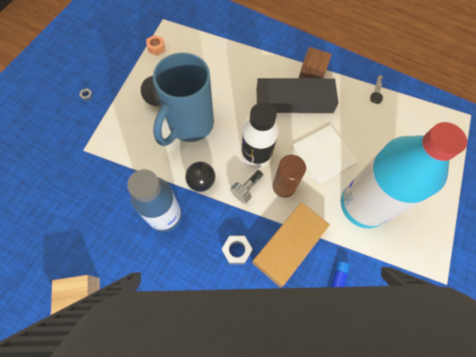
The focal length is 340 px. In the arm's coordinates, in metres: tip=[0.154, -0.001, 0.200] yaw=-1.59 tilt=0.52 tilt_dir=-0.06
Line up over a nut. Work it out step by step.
Nut: at (239, 241)
Where the gripper would land: (241, 297)
Error right in the image ≈ -0.001 m
Error up in the image ≈ 0.065 m
Image right, in the arm's axes = (cos(yaw), sin(yaw)) = (cos(-1.59), sin(-1.59)) = (-0.019, -1.000)
Image up, in the arm's axes = (-sin(yaw), cos(yaw)) = (1.000, -0.019)
Move = error right × image right + error up × image up = -0.001 × (-0.019, -1.000) + 0.065 × (1.000, -0.019) = (0.065, 0.000) m
Goal = tip + move = (0.154, -0.001) + (0.065, 0.000) = (0.219, -0.001) m
Distance to move = √(0.065² + 0.000²) = 0.065 m
Lined up before moving (within 0.02 m)? 0.065 ≥ 0.02, so no
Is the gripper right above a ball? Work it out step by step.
Ball: at (200, 176)
Where the gripper would land: (241, 297)
Error right in the image ≈ -0.050 m
Error up in the image ≈ 0.141 m
Image right, in the arm's axes = (cos(yaw), sin(yaw)) = (cos(-1.59), sin(-1.59)) = (-0.019, -1.000)
Image up, in the arm's axes = (-sin(yaw), cos(yaw)) = (1.000, -0.019)
Move = error right × image right + error up × image up = -0.050 × (-0.019, -1.000) + 0.141 × (1.000, -0.019) = (0.142, 0.047) m
Goal = tip + move = (0.154, -0.001) + (0.142, 0.047) = (0.296, 0.046) m
Distance to move = √(0.142² + 0.047²) = 0.150 m
Lined up (within 0.02 m)? 0.150 ≥ 0.02, so no
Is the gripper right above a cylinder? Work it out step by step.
Cylinder: at (288, 175)
Where the gripper would land: (241, 297)
Error right in the image ≈ 0.056 m
Error up in the image ≈ 0.129 m
Image right, in the arm's axes = (cos(yaw), sin(yaw)) = (cos(-1.59), sin(-1.59)) = (-0.019, -1.000)
Image up, in the arm's axes = (-sin(yaw), cos(yaw)) = (1.000, -0.019)
Move = error right × image right + error up × image up = 0.056 × (-0.019, -1.000) + 0.129 × (1.000, -0.019) = (0.128, -0.058) m
Goal = tip + move = (0.154, -0.001) + (0.128, -0.058) = (0.282, -0.059) m
Distance to move = √(0.128² + (-0.058)²) = 0.141 m
Lined up (within 0.02 m)? 0.141 ≥ 0.02, so no
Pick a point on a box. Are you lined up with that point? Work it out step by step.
Box: at (291, 244)
Where the gripper would land: (241, 297)
Error right in the image ≈ 0.060 m
Error up in the image ≈ 0.058 m
Image right, in the arm's axes = (cos(yaw), sin(yaw)) = (cos(-1.59), sin(-1.59)) = (-0.019, -1.000)
Image up, in the arm's axes = (-sin(yaw), cos(yaw)) = (1.000, -0.019)
Move = error right × image right + error up × image up = 0.060 × (-0.019, -1.000) + 0.058 × (1.000, -0.019) = (0.057, -0.061) m
Goal = tip + move = (0.154, -0.001) + (0.057, -0.061) = (0.211, -0.062) m
Distance to move = √(0.057² + (-0.061)²) = 0.083 m
Lined up (within 0.02 m)? 0.083 ≥ 0.02, so no
